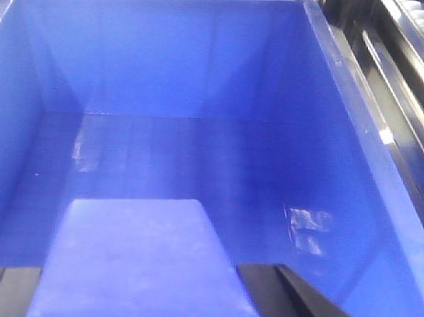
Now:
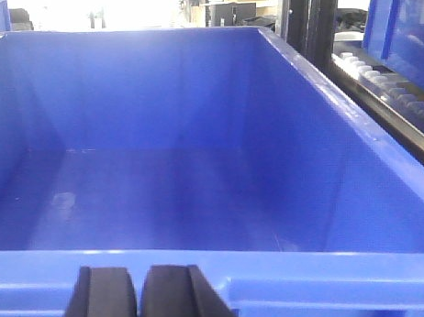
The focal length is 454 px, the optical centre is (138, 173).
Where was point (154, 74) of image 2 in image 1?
[182, 42]
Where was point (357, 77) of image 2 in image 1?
[401, 21]
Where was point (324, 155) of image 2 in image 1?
[357, 213]
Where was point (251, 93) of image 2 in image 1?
[286, 72]
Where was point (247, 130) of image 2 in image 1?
[275, 108]
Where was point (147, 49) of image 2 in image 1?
[177, 15]
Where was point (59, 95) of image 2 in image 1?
[78, 58]
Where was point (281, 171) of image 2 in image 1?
[307, 184]
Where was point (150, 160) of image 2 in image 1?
[171, 133]
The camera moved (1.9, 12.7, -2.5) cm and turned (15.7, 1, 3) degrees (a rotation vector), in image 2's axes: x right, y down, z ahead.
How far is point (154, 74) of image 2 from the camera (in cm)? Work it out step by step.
Same point in image 1: (182, 42)
Lens distortion: small
Without the rotation = (182, 42) rotated by (-15.7, -1, -3) degrees = (169, 168)
Disparity in y = 168 - 74 = 94 px
Pixels from centre = 168 - 173 = -5 px
Depth = (focal length × move down - pixels from centre × move ahead) / disparity = (454 × 12.7 - (-5) × (-2.5)) / 94 = (5765.8 - 12.5) / 94 = 5753.3 / 94 = 61.2 cm
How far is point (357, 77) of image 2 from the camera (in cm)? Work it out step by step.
Same point in image 1: (401, 21)
Lens distortion: small
Without the rotation = (401, 21) rotated by (-15.7, -1, -3) degrees = (372, 139)
Disparity in y = 139 - 77 = 62 px
Pixels from centre = 139 - 173 = -34 px
Depth = (focal length × move down - pixels from centre × move ahead) / disparity = (454 × 12.7 - (-34) × (-2.5)) / 62 = (5765.8 - 85) / 62 = 5680.8 / 62 = 91.6 cm
